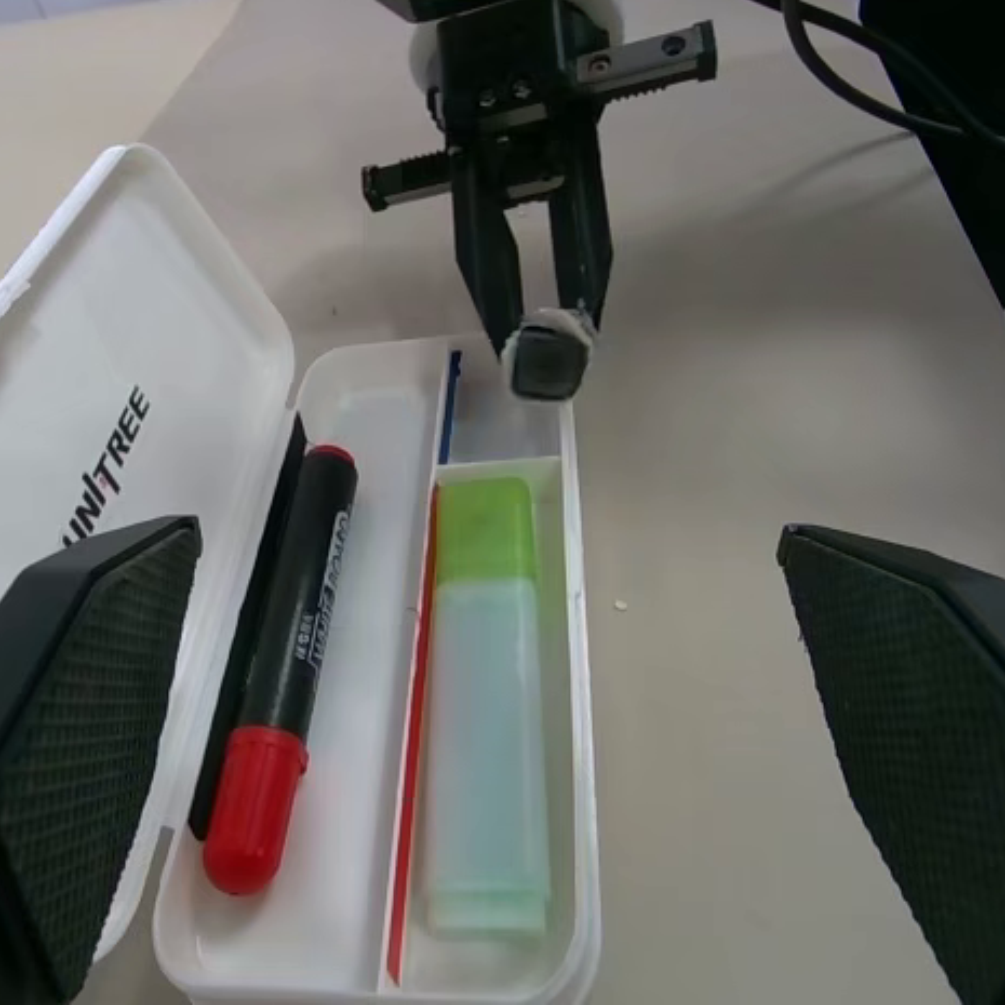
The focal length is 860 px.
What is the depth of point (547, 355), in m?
0.226
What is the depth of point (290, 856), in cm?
19.3
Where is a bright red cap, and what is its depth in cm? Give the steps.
Pixel: (266, 757)
Opposite edges: (234, 894), (273, 728)
Apparent size = sqrt((273 - 234)**2 + (894 - 728)**2) = 171 px
Actual size ~ 3.5 cm
Depth = focal length * actual size / apparent size = 860 * 3.5 / 171 = 17.6 cm
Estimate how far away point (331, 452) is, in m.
0.258
